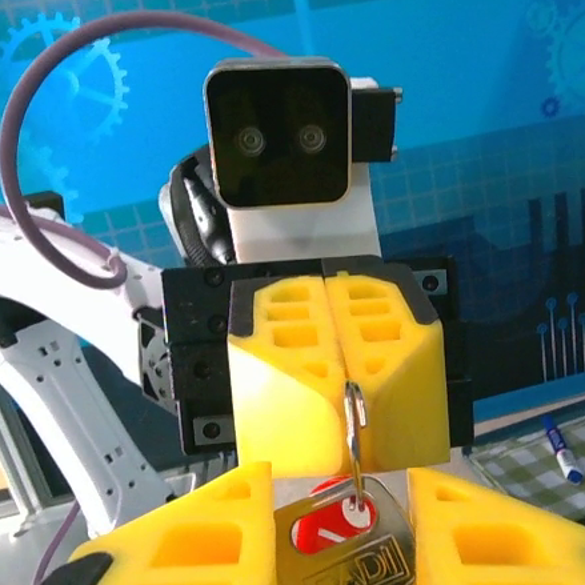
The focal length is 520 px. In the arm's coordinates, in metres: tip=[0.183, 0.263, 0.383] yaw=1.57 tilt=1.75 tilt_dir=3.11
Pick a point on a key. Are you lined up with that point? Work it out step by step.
Key: pixel (363, 576)
Spot straight below the gripper: (348, 496)
Gap right in the image: about 0.002 m
Gap up in the image: about -0.016 m
Image right, in the arm's axes = (cos(yaw), sin(yaw)) = (cos(1.57), sin(1.57)) = (0.001, 1.000)
Image up, in the arm's axes = (-sin(yaw), cos(yaw)) = (-1.000, 0.001)
Move = gap right * image right + gap up * image up = 0.002 * (0.001, 1.000) + (-0.016) * (-1.000, 0.001) = (0.016, 0.002) m
Target = tip + move = (0.183, 0.263) + (0.016, 0.002) = (0.199, 0.265) m
Length of the move = sqrt(0.016^2 + 0.002^2) = 0.016 m
Lined up (within 0.02 m)? 0.016 < 0.02, so yes
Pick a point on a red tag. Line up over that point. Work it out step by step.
Red tag: pixel (336, 523)
Spot straight below the gripper: (348, 496)
Gap right in the image: about -0.001 m
Gap up in the image: about -0.010 m
Image right, in the arm's axes = (cos(yaw), sin(yaw)) = (cos(1.57), sin(1.57)) = (0.001, 1.000)
Image up, in the arm's axes = (-sin(yaw), cos(yaw)) = (-1.000, 0.001)
Move = gap right * image right + gap up * image up = -0.001 * (0.001, 1.000) + (-0.010) * (-1.000, 0.001) = (0.010, -0.001) m
Target = tip + move = (0.183, 0.263) + (0.010, -0.001) = (0.193, 0.262) m
Length of the move = sqrt(0.010^2 + (-0.001)^2) = 0.010 m
Lined up to begin with (within 0.02 m)? 0.010 < 0.02, so yes
